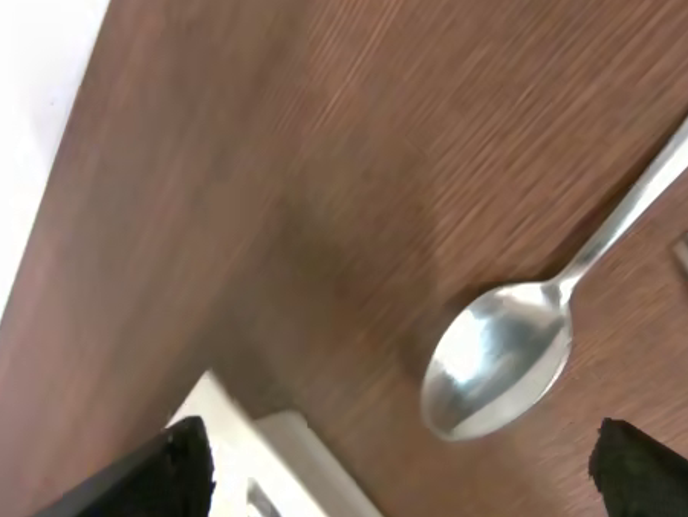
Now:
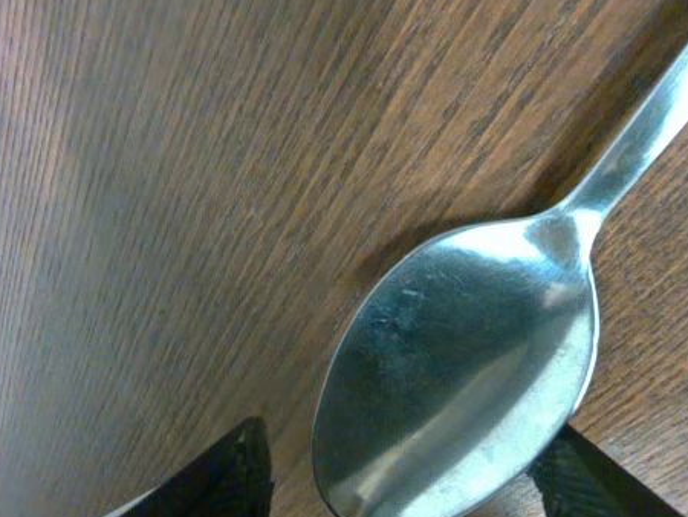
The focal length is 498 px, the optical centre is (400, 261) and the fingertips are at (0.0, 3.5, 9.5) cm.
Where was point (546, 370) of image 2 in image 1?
[541, 359]
